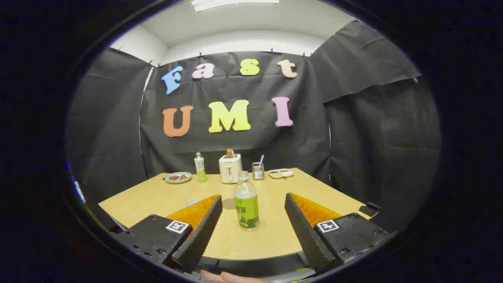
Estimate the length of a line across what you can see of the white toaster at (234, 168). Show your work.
Physical span ~ 13.0 cm
Edge pixels: (220, 170), (242, 168)
Span in pixels = sqrt((242 - 220)**2 + (170 - 168)**2) = 22 px
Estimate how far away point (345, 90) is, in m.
0.693
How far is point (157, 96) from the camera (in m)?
0.929
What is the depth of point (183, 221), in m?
0.076
